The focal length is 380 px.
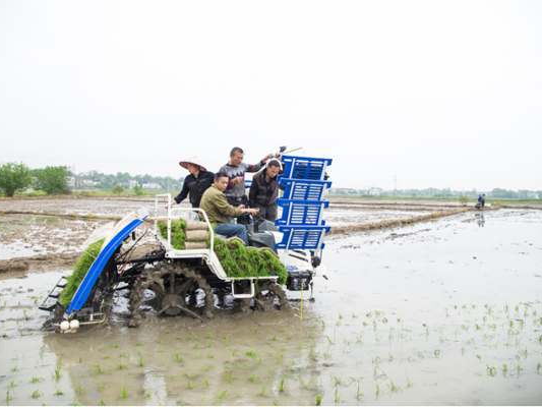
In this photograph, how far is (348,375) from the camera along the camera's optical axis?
187 inches

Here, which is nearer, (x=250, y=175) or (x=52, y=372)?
(x=52, y=372)

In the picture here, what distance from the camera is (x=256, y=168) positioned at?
7.82 meters

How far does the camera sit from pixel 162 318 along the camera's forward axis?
20.5ft

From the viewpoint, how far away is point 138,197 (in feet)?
202

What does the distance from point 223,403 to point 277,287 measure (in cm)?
288

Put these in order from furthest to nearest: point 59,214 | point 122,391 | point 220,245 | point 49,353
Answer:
point 59,214
point 220,245
point 49,353
point 122,391

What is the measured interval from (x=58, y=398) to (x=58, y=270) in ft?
22.1

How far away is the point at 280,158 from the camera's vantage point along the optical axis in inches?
271

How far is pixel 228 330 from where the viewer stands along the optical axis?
6.03 metres

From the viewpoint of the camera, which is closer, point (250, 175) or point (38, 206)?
point (250, 175)

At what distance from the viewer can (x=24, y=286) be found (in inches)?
322

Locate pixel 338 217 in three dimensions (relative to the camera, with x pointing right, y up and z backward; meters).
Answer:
(5.59, -1.15, -31.76)

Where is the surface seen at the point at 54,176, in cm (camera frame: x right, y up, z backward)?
(-3408, 423, -5892)

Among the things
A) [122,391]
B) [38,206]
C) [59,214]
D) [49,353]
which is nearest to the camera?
[122,391]

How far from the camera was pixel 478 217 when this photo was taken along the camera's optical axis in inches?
1384

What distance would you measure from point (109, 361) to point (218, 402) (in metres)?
1.72

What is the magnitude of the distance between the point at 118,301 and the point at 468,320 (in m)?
6.63

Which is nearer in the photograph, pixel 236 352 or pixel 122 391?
pixel 122 391

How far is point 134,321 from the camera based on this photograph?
5.90 meters

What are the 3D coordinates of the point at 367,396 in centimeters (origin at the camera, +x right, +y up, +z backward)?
(109, -218, -431)

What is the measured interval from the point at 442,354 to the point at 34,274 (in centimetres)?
925

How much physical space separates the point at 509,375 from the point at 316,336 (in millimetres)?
2581
